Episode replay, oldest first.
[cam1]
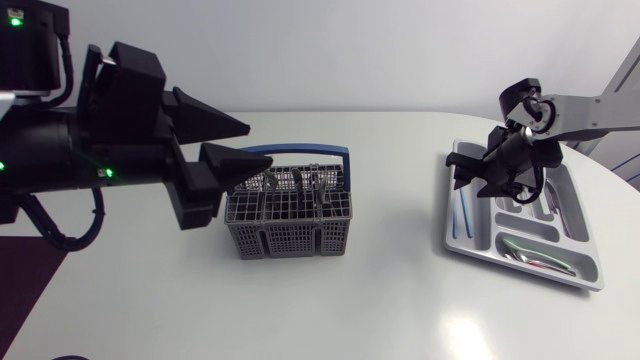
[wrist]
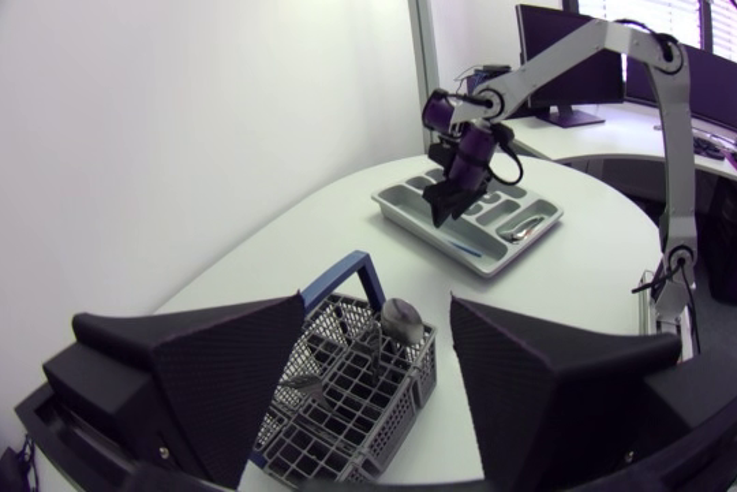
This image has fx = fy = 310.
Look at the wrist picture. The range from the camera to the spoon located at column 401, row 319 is 0.24 meters.
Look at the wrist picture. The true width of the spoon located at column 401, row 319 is 0.04 meters.
